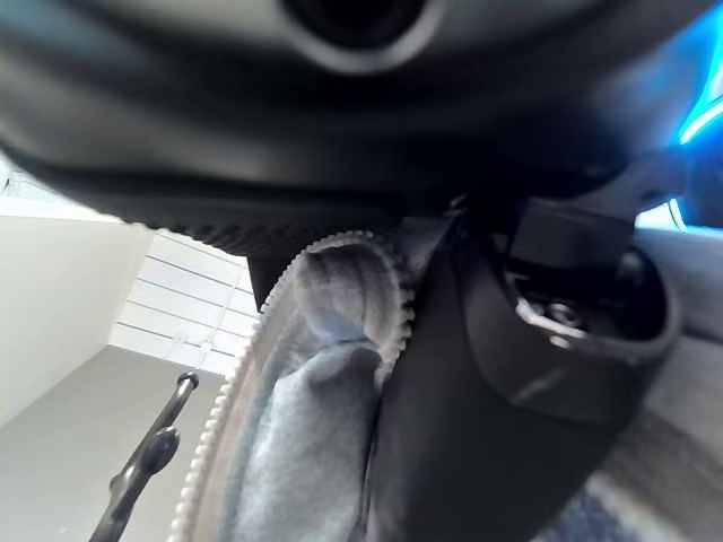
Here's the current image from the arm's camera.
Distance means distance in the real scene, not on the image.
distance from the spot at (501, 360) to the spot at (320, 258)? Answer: Estimated: 4.3cm.
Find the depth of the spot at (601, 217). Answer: Somewhere near 6.1cm.
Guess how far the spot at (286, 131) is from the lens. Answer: Looks like 5.4cm.
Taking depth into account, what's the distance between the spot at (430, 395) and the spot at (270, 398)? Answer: They're about 4.1cm apart.
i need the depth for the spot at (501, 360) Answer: I'd estimate 5.9cm.
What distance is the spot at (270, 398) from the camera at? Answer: Close to 8.5cm.
